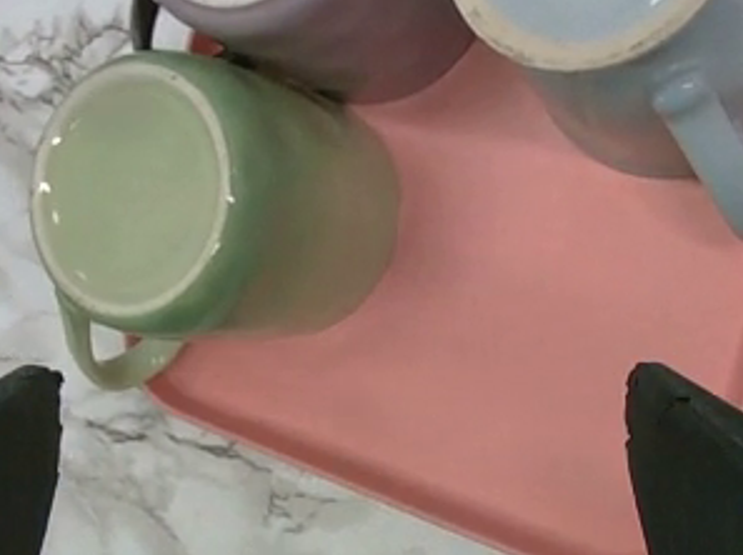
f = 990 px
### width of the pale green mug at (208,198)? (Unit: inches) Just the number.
4.5

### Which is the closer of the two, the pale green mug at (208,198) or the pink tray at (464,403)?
pale green mug

